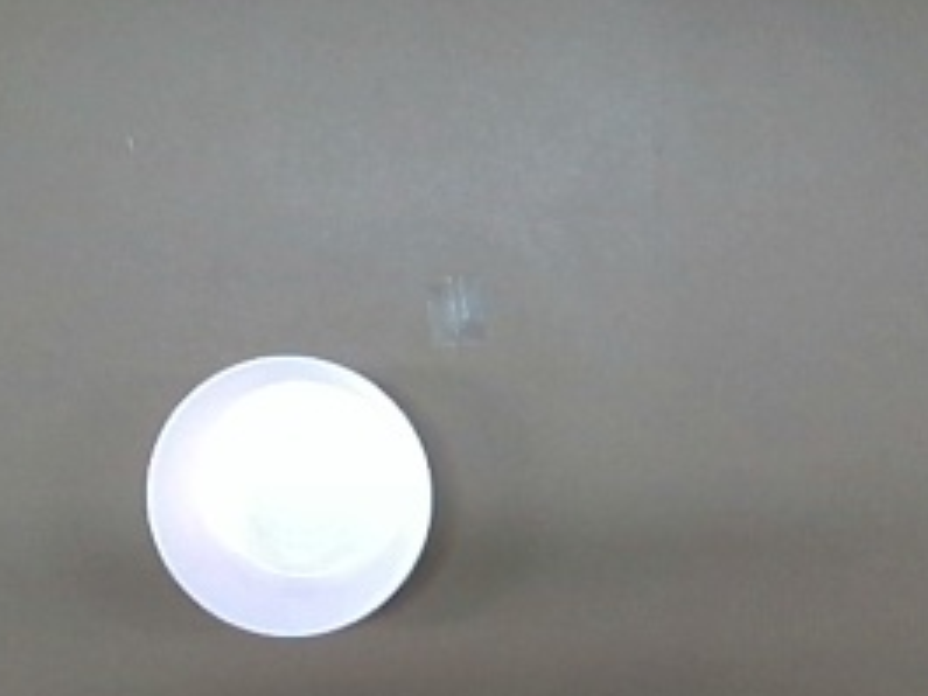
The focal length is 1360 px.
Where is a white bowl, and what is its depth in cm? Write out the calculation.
Pixel: (285, 466)
Edge pixels: (148, 496), (428, 496)
Apparent size = 428 - 148 = 280 px
Real size ≈ 12.1 cm
Depth = focal length · real size / apparent size = 1360 · 12.1 / 280 = 58.8 cm
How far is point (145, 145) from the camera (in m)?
0.595
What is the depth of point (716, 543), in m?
0.612
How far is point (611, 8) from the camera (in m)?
0.589
